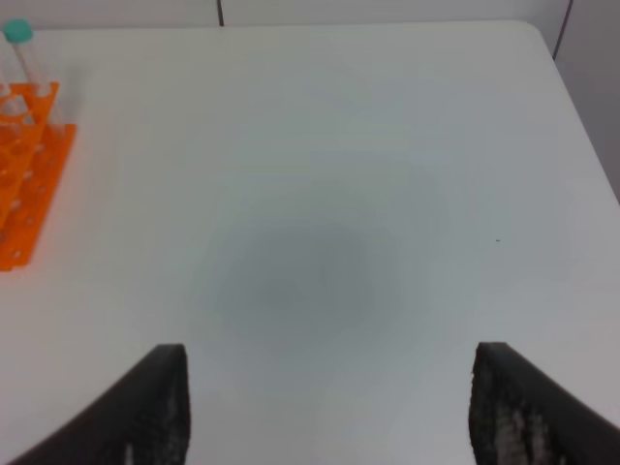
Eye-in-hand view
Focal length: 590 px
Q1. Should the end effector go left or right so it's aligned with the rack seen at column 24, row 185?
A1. left

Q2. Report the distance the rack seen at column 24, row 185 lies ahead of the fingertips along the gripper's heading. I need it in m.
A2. 0.366 m

